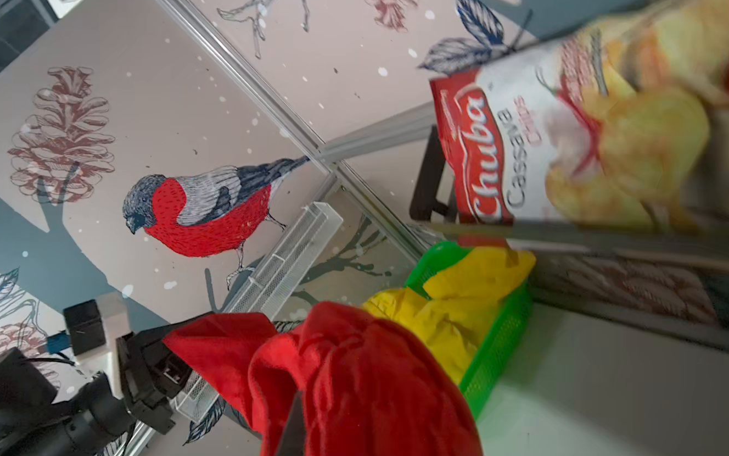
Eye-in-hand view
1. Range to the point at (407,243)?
96.9 cm.
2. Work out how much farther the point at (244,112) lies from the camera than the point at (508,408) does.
11.8 cm.
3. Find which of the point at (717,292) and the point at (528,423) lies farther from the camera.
The point at (528,423).
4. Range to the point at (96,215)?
65.0 cm.
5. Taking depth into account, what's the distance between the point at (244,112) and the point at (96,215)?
34.7 cm.
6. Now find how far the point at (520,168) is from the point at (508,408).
45.6 cm.
